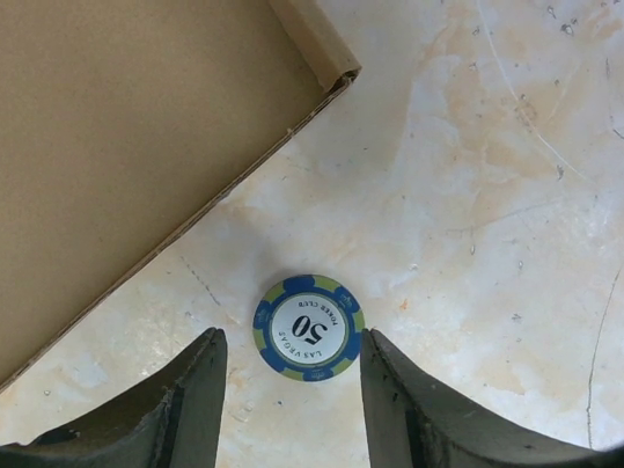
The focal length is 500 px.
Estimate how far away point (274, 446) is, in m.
0.19
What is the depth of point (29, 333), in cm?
18.6
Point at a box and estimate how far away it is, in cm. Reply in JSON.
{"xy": [26, 132], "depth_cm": 16.8}
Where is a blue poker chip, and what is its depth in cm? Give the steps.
Pixel: (309, 319)
Endpoints: (252, 327), (364, 327)
Size in pixels = 364 - 252 = 112 px
True size ≈ 4.0 cm
Depth = focal length · true size / size in pixels = 500 · 4.0 / 112 = 17.9 cm
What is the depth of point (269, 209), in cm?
17.1
